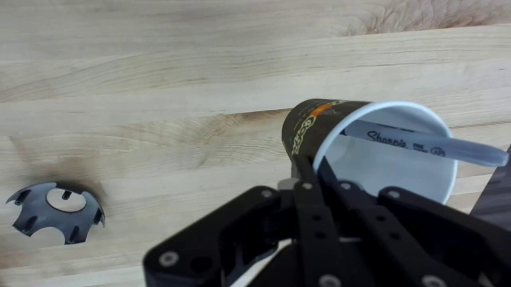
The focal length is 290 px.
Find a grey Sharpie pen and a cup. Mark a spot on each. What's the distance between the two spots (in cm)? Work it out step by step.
Grey Sharpie pen: pixel (464, 152), depth: about 14.6 cm
Cup: pixel (373, 164), depth: about 21.9 cm
Gap across the image: about 1.9 cm
Depth gap = 21.9 - 14.6 = 7.3 cm
Total distance = sqrt(gap across the image^2 + depth gap^2) = sqrt(1.9^2 + 7.3^2) = 7.5 cm
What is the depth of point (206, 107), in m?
0.359
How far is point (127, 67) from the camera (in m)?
0.318
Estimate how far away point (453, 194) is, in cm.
52.5
